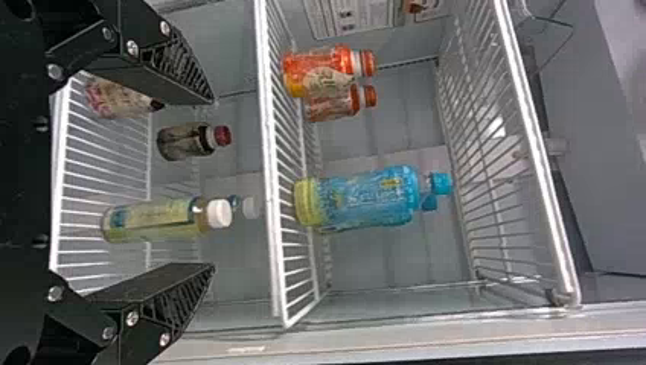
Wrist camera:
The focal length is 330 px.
which of point 468,49 and point 340,289 does the camera see from farther away
Answer: point 340,289
Distance of point 313,131 from the lens? (in millimeters) Leave out the unit.
Answer: 714
Can you tell how much farther the camera is from point 366,286 than from point 506,20? (in millimeters) Leave out the unit.
Answer: 309
Distance from point 366,286 to point 340,289? (in millimeters) Leave out the unit.
Answer: 53
240 millimeters — is point 125,169 closer than that to the camera? Yes or no?
Answer: No
Point 587,131 is how far from the camera? (in millimeters) Leave out the unit.
Answer: 549
